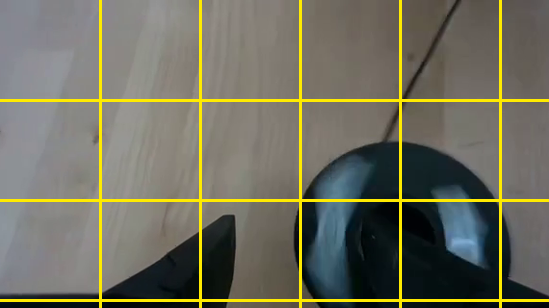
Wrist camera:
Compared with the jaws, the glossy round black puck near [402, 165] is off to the right.
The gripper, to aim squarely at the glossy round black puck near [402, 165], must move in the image up.
